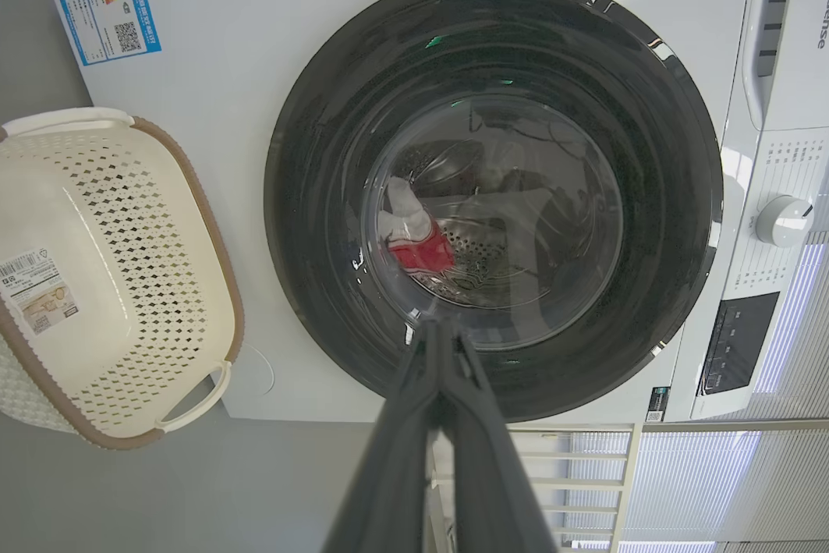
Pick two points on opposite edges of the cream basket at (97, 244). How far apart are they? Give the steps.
Actual size ≈ 27.8 cm
Opposite edges: (97, 108), (97, 444)
Apparent size = 444 - 108 = 336 px
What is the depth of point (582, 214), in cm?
40.8
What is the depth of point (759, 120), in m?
0.332
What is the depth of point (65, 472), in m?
0.370
